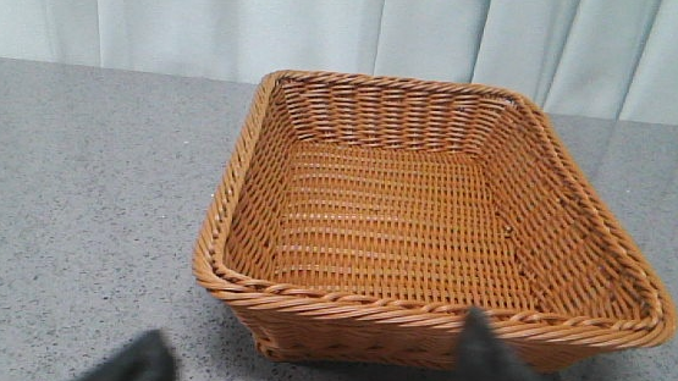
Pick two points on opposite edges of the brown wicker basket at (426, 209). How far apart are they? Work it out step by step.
Real span: about 24.2 cm
Edges: (208, 212), (626, 230)
Span in the image = sqrt((626 - 208)^2 + (230 - 212)^2) = 418 px
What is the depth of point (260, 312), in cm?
27.2
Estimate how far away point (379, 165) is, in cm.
52.5
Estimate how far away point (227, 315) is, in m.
0.36
